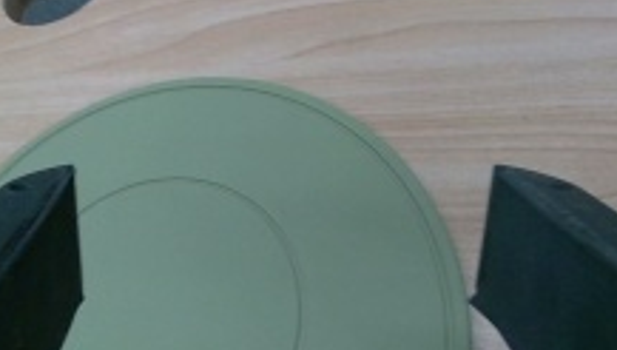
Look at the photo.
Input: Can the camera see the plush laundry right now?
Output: nope
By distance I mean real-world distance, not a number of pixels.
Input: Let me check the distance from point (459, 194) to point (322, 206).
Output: ~1.4 inches
